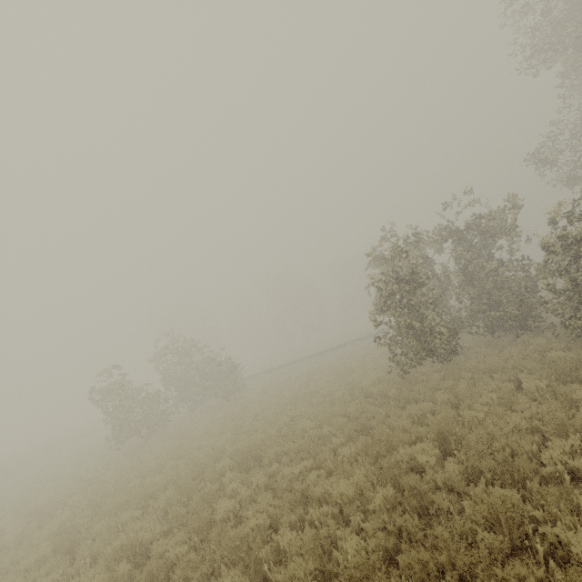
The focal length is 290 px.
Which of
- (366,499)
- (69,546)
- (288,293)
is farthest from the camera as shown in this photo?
(288,293)

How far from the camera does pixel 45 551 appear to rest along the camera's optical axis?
29.2 ft

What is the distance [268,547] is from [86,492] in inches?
496

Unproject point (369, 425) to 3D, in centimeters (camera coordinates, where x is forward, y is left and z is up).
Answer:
(999, -270, -461)

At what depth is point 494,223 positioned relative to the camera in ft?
45.6

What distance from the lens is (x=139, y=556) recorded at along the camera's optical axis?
22.5ft

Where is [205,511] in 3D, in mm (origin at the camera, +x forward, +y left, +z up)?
(7520, 2197, -5698)

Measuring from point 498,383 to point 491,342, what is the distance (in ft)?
14.6

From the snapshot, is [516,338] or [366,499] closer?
[366,499]

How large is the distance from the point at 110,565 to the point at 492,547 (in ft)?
27.2

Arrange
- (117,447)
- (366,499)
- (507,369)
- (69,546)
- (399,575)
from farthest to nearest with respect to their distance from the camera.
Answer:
1. (117,447)
2. (507,369)
3. (69,546)
4. (366,499)
5. (399,575)

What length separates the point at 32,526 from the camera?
1134 cm

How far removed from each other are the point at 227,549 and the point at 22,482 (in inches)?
1061

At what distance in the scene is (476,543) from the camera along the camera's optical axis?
456cm

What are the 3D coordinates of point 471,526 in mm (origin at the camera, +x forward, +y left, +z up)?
(4574, -2837, -3709)

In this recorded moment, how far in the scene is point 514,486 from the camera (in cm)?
521

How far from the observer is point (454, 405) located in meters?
9.18

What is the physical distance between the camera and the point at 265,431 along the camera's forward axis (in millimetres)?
13188

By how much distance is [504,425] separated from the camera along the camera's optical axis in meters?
6.71

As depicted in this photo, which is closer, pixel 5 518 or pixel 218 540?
pixel 218 540

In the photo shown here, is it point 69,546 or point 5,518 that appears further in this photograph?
point 5,518
